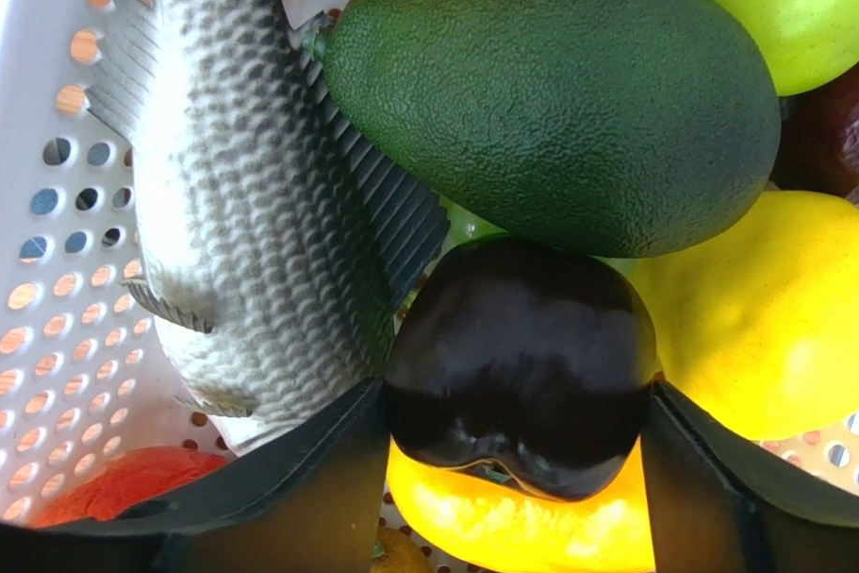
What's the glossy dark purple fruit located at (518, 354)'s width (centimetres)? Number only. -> 5.5
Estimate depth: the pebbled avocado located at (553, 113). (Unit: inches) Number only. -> 4.3
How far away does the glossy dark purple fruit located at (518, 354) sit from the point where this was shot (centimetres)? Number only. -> 12.0
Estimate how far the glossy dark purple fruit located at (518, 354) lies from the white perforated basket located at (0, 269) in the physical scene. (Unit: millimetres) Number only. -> 110
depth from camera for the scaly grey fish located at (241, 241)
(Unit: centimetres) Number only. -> 13.7
